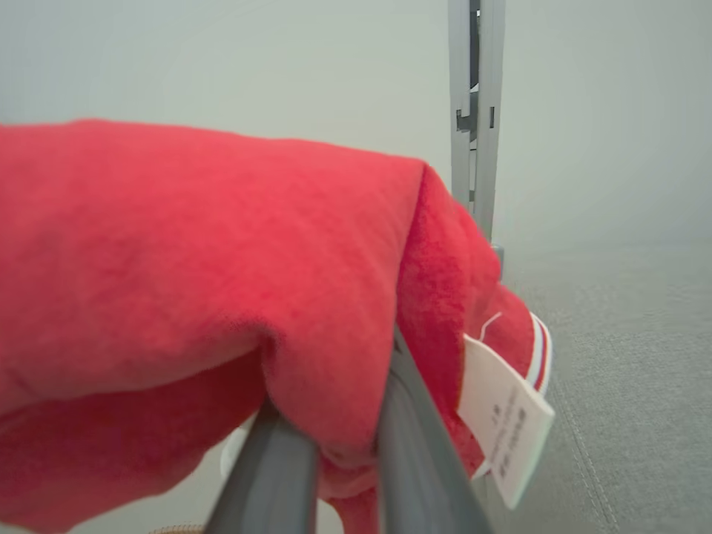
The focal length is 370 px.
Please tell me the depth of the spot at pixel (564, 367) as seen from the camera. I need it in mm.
337
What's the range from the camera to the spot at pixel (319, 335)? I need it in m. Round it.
0.06
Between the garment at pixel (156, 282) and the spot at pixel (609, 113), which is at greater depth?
spot at pixel (609, 113)
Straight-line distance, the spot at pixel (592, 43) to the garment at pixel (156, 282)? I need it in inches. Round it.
29
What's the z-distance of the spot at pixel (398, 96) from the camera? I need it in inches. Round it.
25
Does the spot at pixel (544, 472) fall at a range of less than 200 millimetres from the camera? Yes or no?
No
